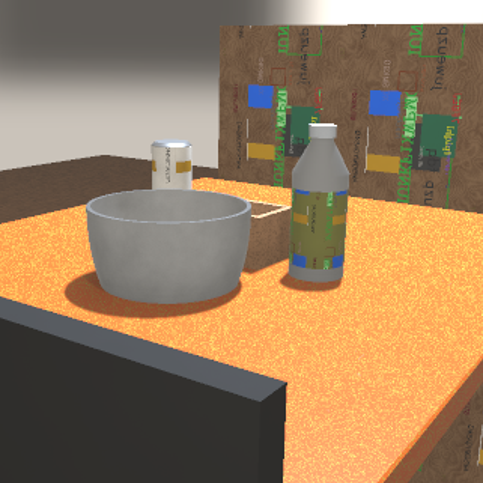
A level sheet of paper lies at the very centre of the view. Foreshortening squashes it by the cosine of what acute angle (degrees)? 75
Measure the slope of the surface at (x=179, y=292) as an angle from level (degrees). 75
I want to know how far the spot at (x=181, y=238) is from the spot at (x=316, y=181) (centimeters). 17
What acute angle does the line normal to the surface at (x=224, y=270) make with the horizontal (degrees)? 11
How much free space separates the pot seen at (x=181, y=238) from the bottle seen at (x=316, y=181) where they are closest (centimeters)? 5
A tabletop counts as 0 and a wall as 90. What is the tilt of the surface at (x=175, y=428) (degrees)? 90
